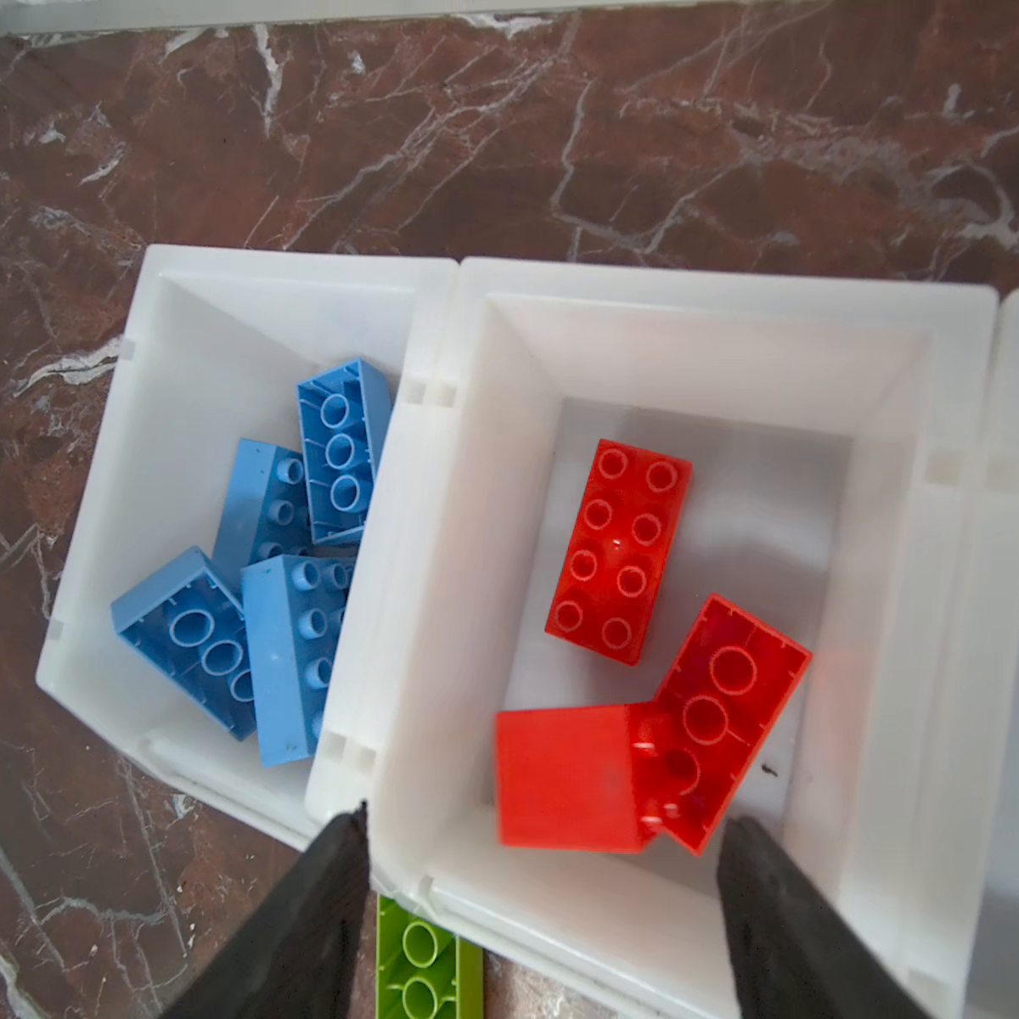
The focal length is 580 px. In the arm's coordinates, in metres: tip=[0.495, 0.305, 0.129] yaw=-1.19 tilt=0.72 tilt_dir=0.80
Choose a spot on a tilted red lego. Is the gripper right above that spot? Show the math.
Tilted red lego: at (565, 775)
Going straight down, the gripper lands at: (617, 750)
Gap right in the image: about -0.016 m
Gap up in the image: about -0.008 m
Image right, in the arm's axes = (cos(yaw), sin(yaw)) = (cos(-1.19), sin(-1.19)) = (0.372, -0.928)
Image up, in the arm's axes = (-sin(yaw), cos(yaw)) = (0.928, 0.372)
Move = gap right * image right + gap up * image up = -0.016 * (0.372, -0.928) + (-0.008) * (0.928, 0.372) = (-0.013, 0.012) m
New position = tip + move = (0.495, 0.305) + (-0.013, 0.012) = (0.482, 0.317) m
Length of the move = sqrt((-0.013)^2 + 0.012^2) = 0.018 m
Lined up (within 0.02 m)? 0.018 < 0.02, so yes
